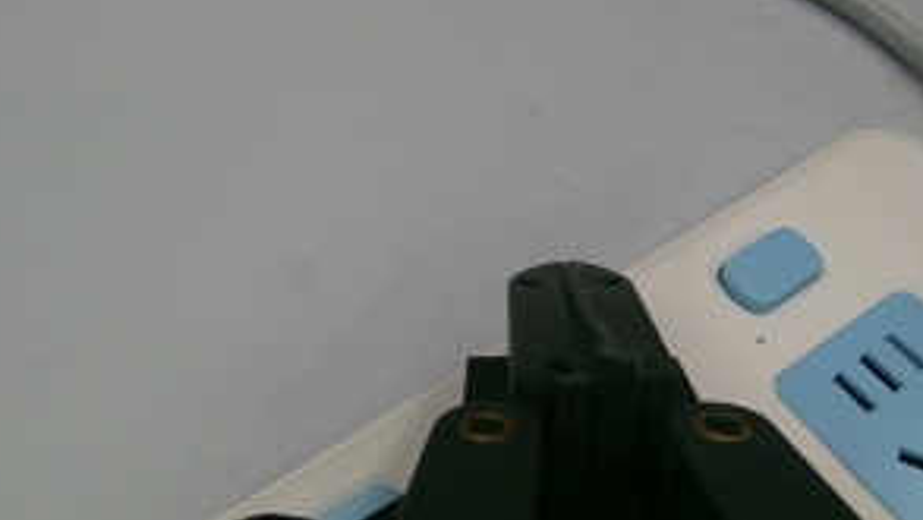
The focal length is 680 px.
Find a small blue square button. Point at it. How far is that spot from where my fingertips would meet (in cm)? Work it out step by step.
Where the fingertips would meet: pixel (579, 357), depth ≈ 11.2 cm
Small blue square button: pixel (773, 266), depth ≈ 11.8 cm
Forward = object depth - fingertip depth = 11.8 - 11.2 = 0.6 cm
Right of the fingertips ≈ 3.4 cm
Down from the fingertips ≈ -1.5 cm
Total distance = √(forward² + right² + down²) = √(0.6² + 3.4² + (-1.5)²) = 3.8 cm
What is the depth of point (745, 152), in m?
0.173
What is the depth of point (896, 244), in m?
0.122
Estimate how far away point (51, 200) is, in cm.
17.2
